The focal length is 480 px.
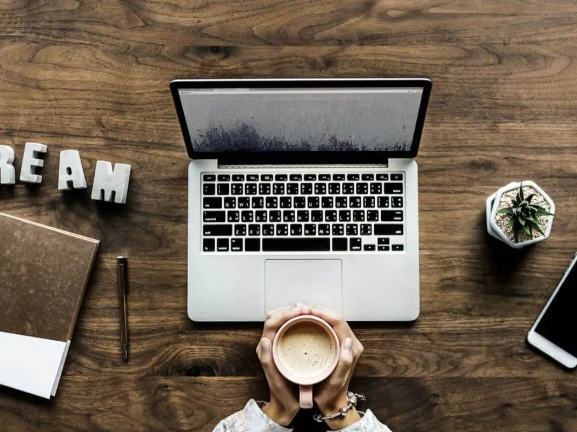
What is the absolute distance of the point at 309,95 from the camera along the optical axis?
753 millimetres

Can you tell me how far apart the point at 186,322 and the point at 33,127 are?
48cm

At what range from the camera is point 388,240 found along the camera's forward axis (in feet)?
2.86

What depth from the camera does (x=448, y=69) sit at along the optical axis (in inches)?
36.2

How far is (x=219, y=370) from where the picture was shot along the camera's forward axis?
912mm

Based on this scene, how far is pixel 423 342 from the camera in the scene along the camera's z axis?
90 centimetres

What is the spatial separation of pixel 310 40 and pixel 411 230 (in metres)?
0.42

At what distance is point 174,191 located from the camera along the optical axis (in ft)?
3.04

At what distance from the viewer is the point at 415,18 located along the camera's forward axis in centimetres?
93

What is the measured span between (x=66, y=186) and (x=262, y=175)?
1.22 ft

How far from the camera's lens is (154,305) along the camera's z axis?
3.01 feet

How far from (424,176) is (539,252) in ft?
0.85

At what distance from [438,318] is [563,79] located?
52 cm

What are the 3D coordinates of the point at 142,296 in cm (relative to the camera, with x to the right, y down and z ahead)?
(-28, 15, 92)

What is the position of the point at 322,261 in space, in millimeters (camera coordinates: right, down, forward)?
(62, 84, 876)

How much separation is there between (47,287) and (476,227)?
815 mm

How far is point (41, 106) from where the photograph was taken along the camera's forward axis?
3.11 ft

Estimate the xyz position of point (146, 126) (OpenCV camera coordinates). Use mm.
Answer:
(-275, -174, 935)
